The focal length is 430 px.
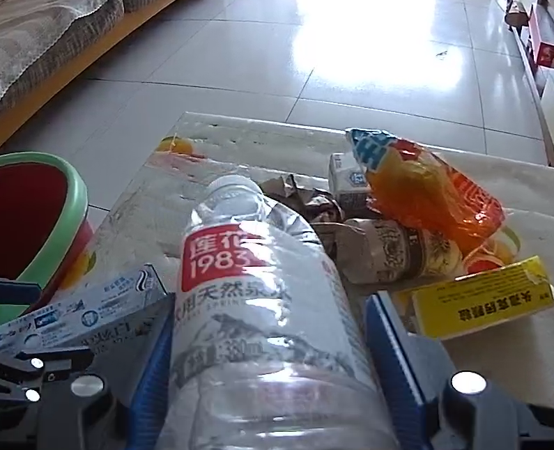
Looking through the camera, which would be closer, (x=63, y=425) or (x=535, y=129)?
(x=63, y=425)

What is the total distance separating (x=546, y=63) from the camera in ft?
3.294

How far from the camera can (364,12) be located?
178.5 centimetres

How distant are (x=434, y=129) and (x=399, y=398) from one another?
120.4 cm

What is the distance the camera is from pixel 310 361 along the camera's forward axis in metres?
0.085

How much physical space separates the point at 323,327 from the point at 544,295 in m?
0.240

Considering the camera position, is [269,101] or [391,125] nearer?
[391,125]

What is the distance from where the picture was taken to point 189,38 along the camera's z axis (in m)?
1.680

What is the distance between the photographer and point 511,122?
1176mm

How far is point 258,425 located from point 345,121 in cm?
120.5

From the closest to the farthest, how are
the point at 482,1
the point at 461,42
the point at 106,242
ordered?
1. the point at 106,242
2. the point at 461,42
3. the point at 482,1

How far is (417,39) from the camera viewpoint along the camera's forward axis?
1571mm

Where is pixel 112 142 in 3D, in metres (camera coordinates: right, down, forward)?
(-0.498, -0.244, 1.213)

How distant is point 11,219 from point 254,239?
1.637 ft

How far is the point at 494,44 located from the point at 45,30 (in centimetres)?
171.2

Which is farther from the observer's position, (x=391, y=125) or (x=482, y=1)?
(x=482, y=1)

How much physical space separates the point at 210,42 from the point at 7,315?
1561mm

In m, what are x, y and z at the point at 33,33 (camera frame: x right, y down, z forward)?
(-0.722, -0.551, 1.020)

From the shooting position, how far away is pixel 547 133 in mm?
1035

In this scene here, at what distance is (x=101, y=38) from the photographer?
4.377 ft

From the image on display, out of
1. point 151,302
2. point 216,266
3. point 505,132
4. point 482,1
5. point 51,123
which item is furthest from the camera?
point 482,1

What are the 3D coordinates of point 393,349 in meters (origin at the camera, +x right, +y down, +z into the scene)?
(0.026, 0.029, 0.093)

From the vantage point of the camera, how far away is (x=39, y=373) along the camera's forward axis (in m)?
0.189
